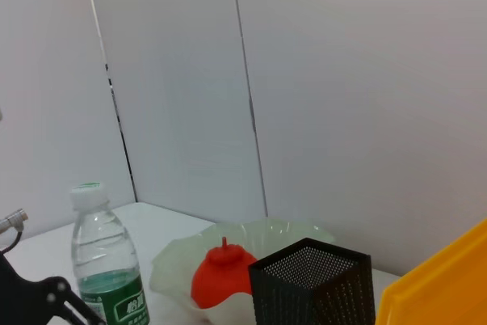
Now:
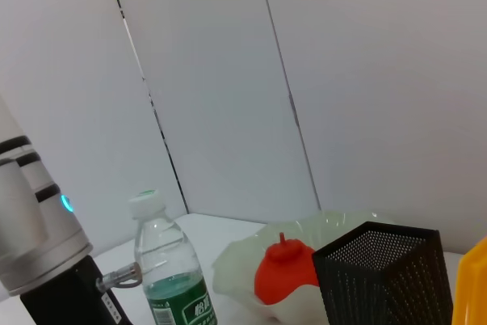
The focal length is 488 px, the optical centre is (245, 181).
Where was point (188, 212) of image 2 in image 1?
[137, 200]
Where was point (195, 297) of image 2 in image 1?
[130, 294]
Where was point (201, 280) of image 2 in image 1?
[137, 277]
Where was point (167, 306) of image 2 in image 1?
[99, 300]
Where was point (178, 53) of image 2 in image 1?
[143, 40]
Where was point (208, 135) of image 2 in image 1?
[165, 126]
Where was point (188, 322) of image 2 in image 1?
[119, 319]
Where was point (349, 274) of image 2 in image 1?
[281, 290]
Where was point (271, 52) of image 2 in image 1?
[236, 54]
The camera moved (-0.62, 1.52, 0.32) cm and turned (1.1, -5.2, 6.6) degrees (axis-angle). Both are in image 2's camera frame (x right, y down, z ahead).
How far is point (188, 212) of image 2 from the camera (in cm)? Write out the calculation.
Match in image 1: (137, 200)
Lens distortion: small
Corrected for the turn = (137, 200) rotated by (-1.1, 5.2, -6.6) degrees = (186, 219)
Shift in y = 219 - 212 = 7 px, too small to triangulate
Depth by eye ≈ 106.0 cm
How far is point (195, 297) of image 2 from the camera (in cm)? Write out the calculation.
Match in image 1: (130, 294)
Lens distortion: small
Corrected for the turn = (130, 294) rotated by (-1.1, 5.2, -6.6) degrees = (189, 312)
Shift in y = 312 - 297 = 15 px
Pixels from centre = 312 - 181 = 131 px
Depth = (focal length × move down - pixels from centre × move ahead) / shift = (488 × 1.52 - 131 × 0.32) / 15 = (741.76 - 41.92) / 15 = 699.84 / 15 = 46.7 cm
